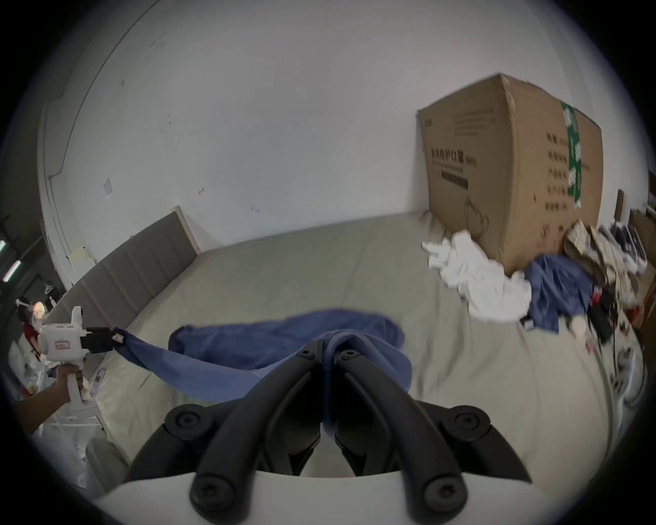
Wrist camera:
- Compute the depth of the spot at pixel x=464, y=295 in camera coordinates.
- 370 mm
- depth from camera for the shirt located at x=270, y=340
- 400 mm
- Of the spot at pixel x=323, y=260 and the spot at pixel x=258, y=163, is the latter farther from the camera?
- yes
- Compute the depth of the spot at pixel x=446, y=291 in camera coordinates.
- 408 mm
- Let me know the depth of the spot at pixel x=269, y=141.
- 813 mm
- Camera-to-spot at pixel x=256, y=354 range?
- 372 mm
- camera to the spot at pixel x=261, y=236 distance pls
- 1109 mm
- Checking: how far is the shirt located at x=270, y=340 from the spot at pixel x=258, y=163?
- 868 mm
